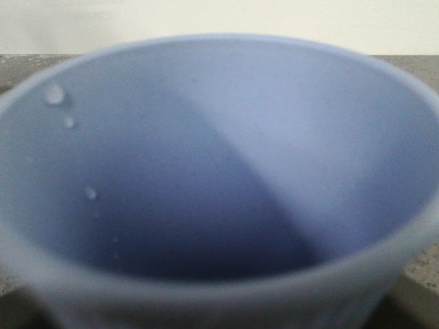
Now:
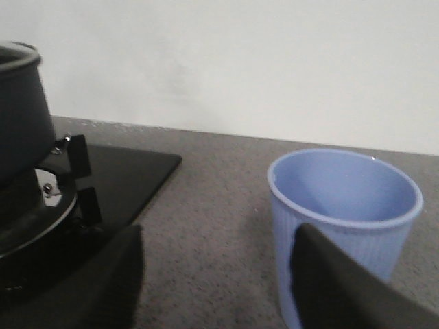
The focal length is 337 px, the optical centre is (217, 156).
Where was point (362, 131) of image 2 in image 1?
[353, 28]
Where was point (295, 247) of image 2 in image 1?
on the gripper
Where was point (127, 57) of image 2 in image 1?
out of view
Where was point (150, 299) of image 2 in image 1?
out of view
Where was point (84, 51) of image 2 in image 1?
out of view
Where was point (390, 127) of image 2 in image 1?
[394, 15]
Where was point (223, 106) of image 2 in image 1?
[157, 13]
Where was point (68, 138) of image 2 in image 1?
out of view
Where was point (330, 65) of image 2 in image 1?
out of view
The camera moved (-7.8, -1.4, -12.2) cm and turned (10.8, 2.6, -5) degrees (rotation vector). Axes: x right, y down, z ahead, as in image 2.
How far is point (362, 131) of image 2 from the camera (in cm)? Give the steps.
In image 1: (353, 28)
Lens distortion: small
Corrected for the turn = (353, 28) rotated by (-10.8, -2.6, 5) degrees = (337, 109)
Disparity in x = 337 - 362 = -25 px
Pixels from centre = 337 - 217 = 120 px
Depth = (focal length * move right - pixels from centre * move ahead) / disparity = (337 * (-7.8) - 120 * (-12.2)) / (-25) = (-2628.6 - (-1464)) / (-25) = -1164.6 / (-25) = 46.6 cm
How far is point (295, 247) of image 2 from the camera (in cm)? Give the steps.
In image 1: it moves with the camera, so can't triangulate
Depth ~ 11.3 cm
